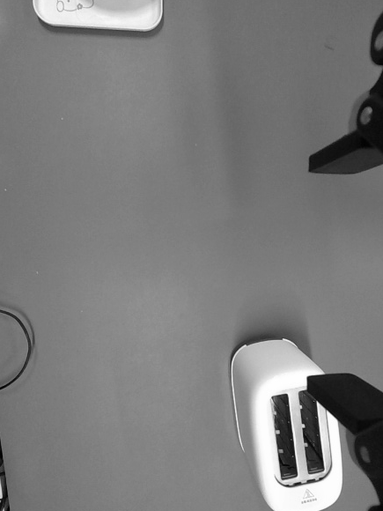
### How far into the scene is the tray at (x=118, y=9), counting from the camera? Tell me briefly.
The tray at (x=118, y=9) appears at a camera distance of 59.7 cm.

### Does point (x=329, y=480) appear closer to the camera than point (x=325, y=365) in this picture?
Yes.

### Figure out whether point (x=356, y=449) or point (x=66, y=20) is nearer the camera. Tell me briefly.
The nearer to the camera, of point (x=66, y=20) and point (x=356, y=449), is point (x=356, y=449).

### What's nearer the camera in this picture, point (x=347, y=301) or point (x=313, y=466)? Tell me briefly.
Between point (x=347, y=301) and point (x=313, y=466), the one closer to the camera is point (x=313, y=466).

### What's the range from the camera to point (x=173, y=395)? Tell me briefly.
In camera coordinates, point (x=173, y=395) has a depth of 63.3 cm.

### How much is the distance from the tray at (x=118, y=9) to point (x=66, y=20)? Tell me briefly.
From the tray at (x=118, y=9) to point (x=66, y=20) it is 9.2 cm.

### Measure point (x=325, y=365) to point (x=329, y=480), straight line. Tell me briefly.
A string stretched from point (x=325, y=365) to point (x=329, y=480) would measure 19.8 cm.

